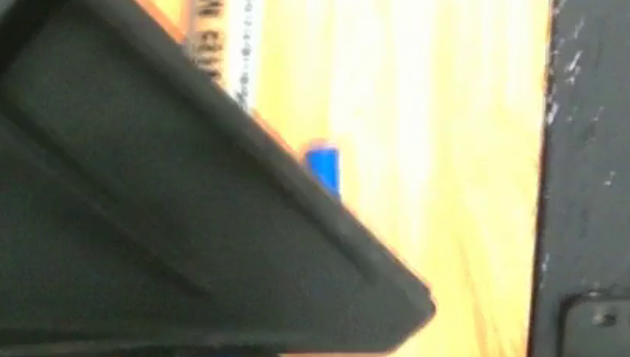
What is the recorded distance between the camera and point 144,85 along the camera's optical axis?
0.338 ft

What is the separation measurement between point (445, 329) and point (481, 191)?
0.072 meters

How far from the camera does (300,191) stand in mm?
111

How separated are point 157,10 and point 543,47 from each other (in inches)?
6.78

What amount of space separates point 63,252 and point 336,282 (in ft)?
0.151

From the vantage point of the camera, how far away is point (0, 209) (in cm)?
10.1

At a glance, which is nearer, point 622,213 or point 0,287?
point 0,287

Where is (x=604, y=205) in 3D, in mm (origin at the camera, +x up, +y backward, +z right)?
(-14, -332, 130)

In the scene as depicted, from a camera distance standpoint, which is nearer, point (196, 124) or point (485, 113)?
point (196, 124)

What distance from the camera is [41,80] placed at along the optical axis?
9.8 cm

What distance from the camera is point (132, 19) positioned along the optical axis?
96mm

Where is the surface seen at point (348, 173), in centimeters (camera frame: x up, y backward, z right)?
(0.2, -33.1, 1.5)

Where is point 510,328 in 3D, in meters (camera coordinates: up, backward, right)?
(-0.075, -0.346, 0.095)

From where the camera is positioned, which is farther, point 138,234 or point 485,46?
point 485,46

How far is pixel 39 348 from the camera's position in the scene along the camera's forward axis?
0.334 ft

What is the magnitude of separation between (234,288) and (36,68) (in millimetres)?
47

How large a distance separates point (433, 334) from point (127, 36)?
28.3cm

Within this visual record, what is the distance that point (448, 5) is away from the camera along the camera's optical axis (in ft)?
1.038

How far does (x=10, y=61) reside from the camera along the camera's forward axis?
95 mm

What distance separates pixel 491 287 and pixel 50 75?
28.1 centimetres

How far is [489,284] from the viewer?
341 millimetres
